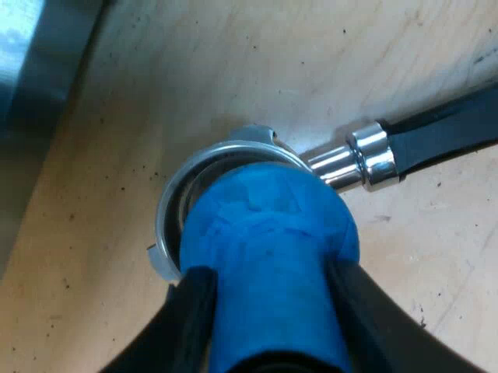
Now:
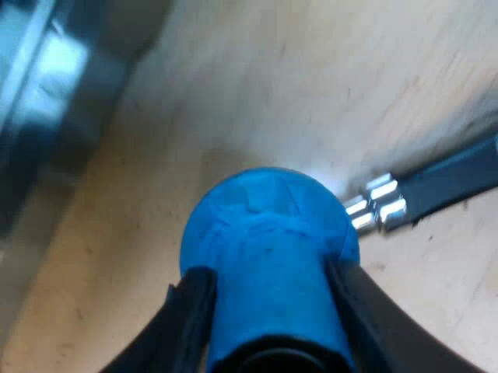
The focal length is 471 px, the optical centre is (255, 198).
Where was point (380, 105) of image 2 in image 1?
[379, 43]
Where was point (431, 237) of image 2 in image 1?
[439, 183]
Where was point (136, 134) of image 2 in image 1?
[113, 88]
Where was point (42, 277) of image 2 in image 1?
[23, 247]
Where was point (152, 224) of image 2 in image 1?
[137, 186]
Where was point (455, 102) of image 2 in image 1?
[461, 37]
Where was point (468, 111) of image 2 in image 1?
[474, 47]
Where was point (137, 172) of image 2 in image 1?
[117, 130]
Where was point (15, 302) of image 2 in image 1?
out of view
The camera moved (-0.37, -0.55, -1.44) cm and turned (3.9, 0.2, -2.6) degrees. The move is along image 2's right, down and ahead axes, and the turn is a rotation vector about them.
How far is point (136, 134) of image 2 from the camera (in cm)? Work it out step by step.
Same point in image 1: (113, 88)
Lens distortion: small
Without the rotation = (113, 88) rotated by (-3.9, -0.2, 2.6) degrees = (118, 115)
Disparity in y = 115 - 134 = -19 px
Pixels from centre = 115 - 198 = -83 px
Depth = (focal length * move down - pixels from centre * move ahead) / disparity = (471 * (-0.55) - (-83) * (-1.44)) / (-19) = (-259.05 - 119.52) / (-19) = -378.57 / (-19) = 19.9 cm
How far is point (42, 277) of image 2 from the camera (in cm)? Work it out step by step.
Same point in image 1: (23, 247)
Lens distortion: small
Without the rotation = (23, 247) rotated by (-3.9, -0.2, 2.6) degrees = (16, 269)
Disparity in x = 16 - 42 = -26 px
Pixels from centre = 16 - 255 = -239 px
Depth = (focal length * move right - pixels from centre * move ahead) / disparity = (471 * (-0.37) - (-239) * (-1.44)) / (-26) = (-174.27 - 344.16) / (-26) = -518.43 / (-26) = 19.9 cm
